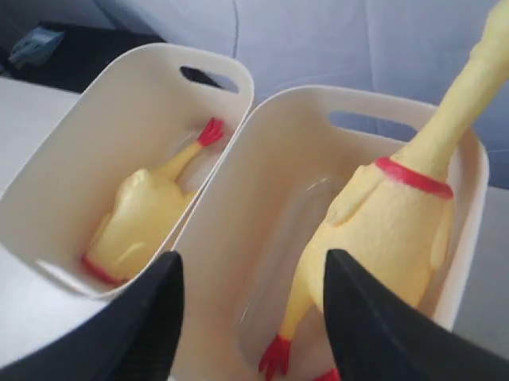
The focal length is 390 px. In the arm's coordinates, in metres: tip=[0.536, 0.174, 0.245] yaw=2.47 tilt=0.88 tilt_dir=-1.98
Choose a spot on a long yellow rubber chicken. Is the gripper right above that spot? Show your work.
Long yellow rubber chicken: at (391, 216)
Spot straight below the gripper: (336, 344)
Gap right in the image ≈ 0.054 m
Gap up in the image ≈ 0.067 m
Image right, in the arm's axes = (cos(yaw), sin(yaw)) = (cos(2.47), sin(2.47)) = (-0.783, 0.622)
Image up, in the arm's axes = (-sin(yaw), cos(yaw)) = (-0.622, -0.783)
Move = gap right × image right + gap up × image up = 0.054 × (-0.783, 0.622) + 0.067 × (-0.622, -0.783) = (-0.084, -0.019) m
New position = tip + move = (0.536, 0.174) + (-0.084, -0.019) = (0.452, 0.155) m
Distance to move = √((-0.084)² + (-0.019)²) = 0.086 m
Lined up (within 0.02 m)? 0.086 ≥ 0.02, so no
